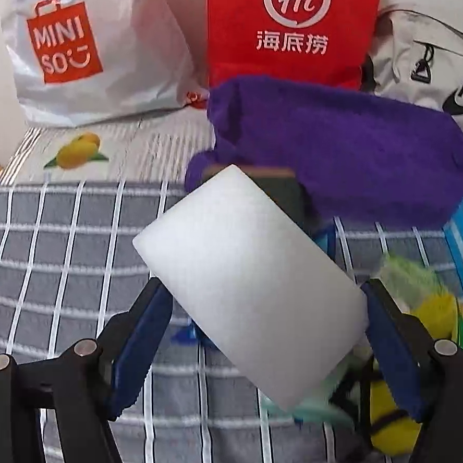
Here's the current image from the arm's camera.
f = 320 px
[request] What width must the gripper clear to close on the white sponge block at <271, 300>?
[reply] around 2 inches
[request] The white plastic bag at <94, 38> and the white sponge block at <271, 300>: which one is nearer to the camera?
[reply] the white sponge block
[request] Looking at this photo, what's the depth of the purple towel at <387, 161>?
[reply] around 15 inches
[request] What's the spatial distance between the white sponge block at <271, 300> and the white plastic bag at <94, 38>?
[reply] around 13 inches
